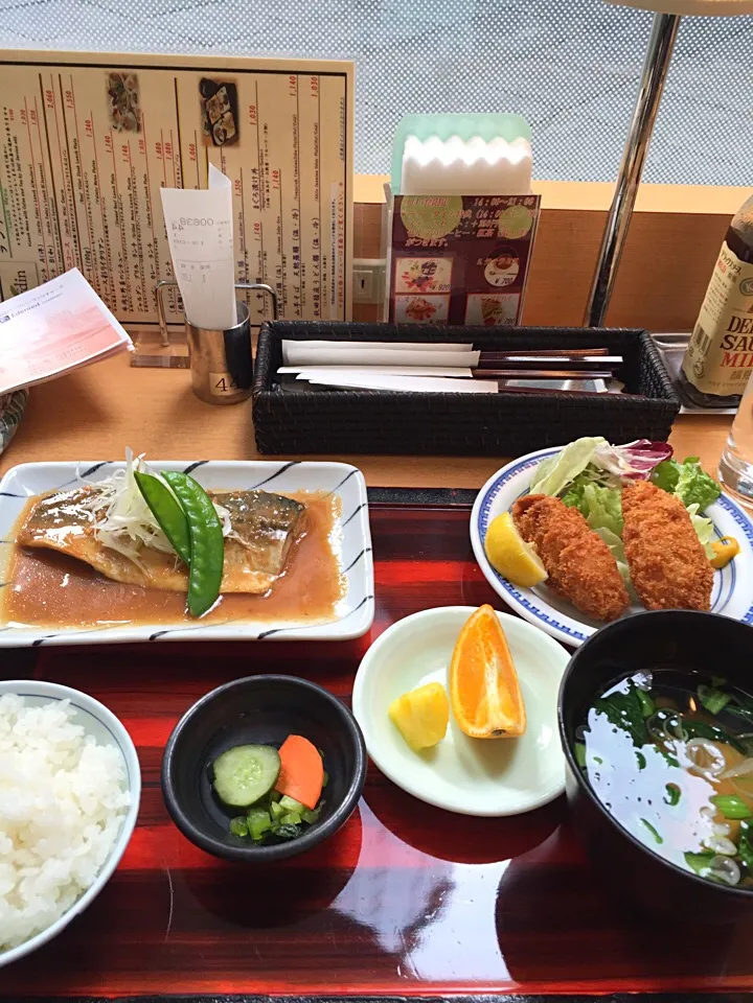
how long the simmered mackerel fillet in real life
162 mm.

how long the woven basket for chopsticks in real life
277 mm.

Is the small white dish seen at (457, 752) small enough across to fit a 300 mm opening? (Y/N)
Y.

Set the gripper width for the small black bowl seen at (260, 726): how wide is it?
100 mm.

